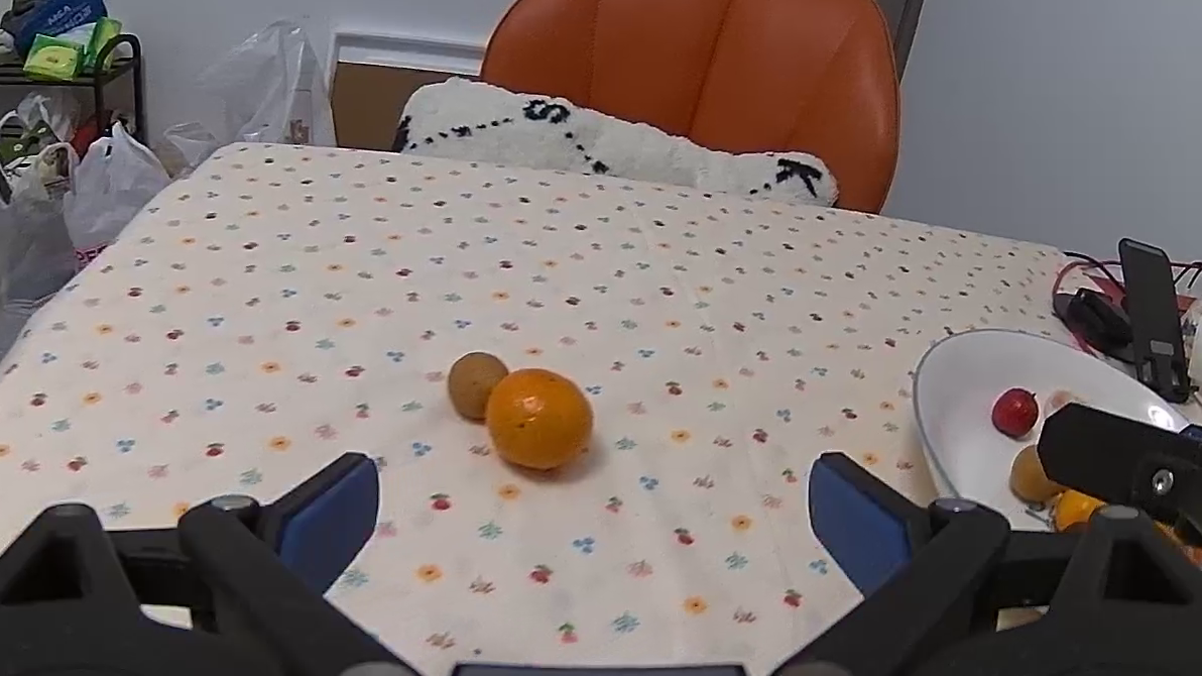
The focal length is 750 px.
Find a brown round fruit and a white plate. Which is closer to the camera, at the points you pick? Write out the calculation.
Brown round fruit: pixel (473, 377), depth ≈ 29.1 cm
White plate: pixel (960, 377), depth ≈ 33.8 cm
Compare the depths: 29.1 < 33.8
Closer: brown round fruit
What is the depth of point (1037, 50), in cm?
124.7
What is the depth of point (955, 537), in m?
0.086
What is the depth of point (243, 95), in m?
1.405
